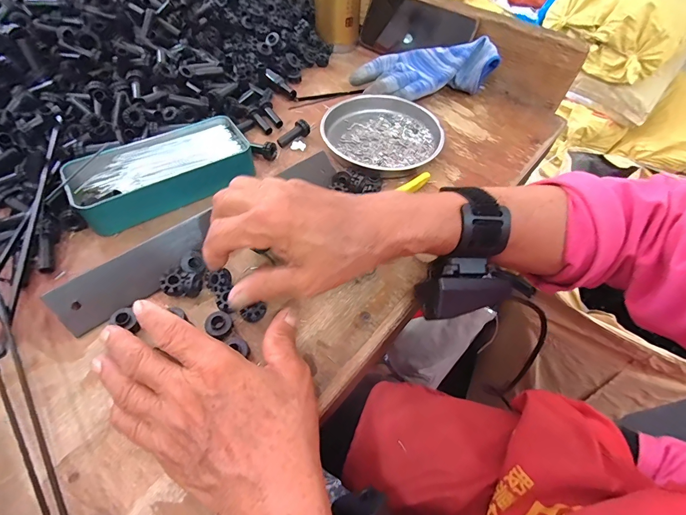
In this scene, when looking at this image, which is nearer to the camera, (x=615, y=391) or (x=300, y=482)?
(x=300, y=482)

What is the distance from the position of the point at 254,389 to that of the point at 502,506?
0.272 metres

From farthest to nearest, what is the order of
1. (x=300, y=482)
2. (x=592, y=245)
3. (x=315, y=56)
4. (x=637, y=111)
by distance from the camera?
(x=637, y=111), (x=315, y=56), (x=592, y=245), (x=300, y=482)

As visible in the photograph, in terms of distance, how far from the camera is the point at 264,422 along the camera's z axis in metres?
0.184

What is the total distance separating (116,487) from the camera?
203mm

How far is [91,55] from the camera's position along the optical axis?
37.8cm

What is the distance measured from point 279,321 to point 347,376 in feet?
0.201

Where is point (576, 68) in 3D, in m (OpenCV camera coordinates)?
(0.273, -0.222, 0.409)

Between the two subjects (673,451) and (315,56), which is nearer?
(673,451)

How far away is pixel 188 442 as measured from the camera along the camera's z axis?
0.610ft

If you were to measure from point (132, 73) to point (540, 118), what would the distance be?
478mm

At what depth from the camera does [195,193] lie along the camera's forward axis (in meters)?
0.325

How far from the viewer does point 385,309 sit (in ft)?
0.899

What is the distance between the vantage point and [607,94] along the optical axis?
1269 millimetres

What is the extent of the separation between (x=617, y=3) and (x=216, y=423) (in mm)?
1594

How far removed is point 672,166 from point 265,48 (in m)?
1.575

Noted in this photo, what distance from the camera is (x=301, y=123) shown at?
0.383 metres

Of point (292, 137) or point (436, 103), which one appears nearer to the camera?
point (292, 137)

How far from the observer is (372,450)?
1.157 feet

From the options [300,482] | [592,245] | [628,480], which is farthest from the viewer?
[628,480]

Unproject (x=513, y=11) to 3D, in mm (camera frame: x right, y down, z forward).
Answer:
(693, -1002, 1421)

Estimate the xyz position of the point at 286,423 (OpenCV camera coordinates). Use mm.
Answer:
(-30, 88, 185)

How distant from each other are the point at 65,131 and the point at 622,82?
1601 millimetres
